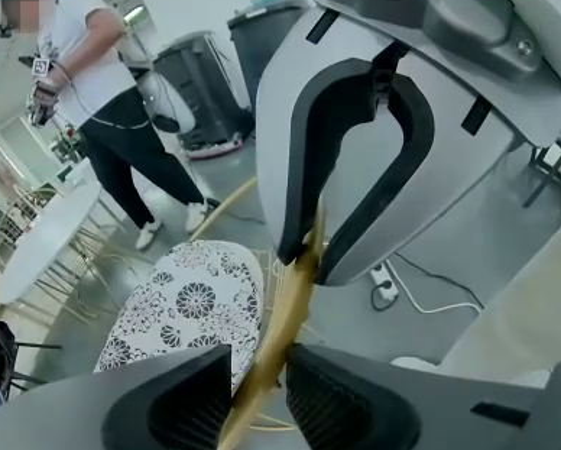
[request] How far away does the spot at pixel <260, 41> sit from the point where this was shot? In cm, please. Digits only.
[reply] 111
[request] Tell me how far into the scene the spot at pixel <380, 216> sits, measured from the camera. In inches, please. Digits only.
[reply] 4
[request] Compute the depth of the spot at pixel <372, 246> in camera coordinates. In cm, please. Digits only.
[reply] 11
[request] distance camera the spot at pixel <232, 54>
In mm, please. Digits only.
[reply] 1486
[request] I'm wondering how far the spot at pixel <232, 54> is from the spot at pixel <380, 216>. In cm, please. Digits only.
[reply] 200
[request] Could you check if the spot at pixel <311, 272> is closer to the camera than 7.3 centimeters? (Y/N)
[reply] N
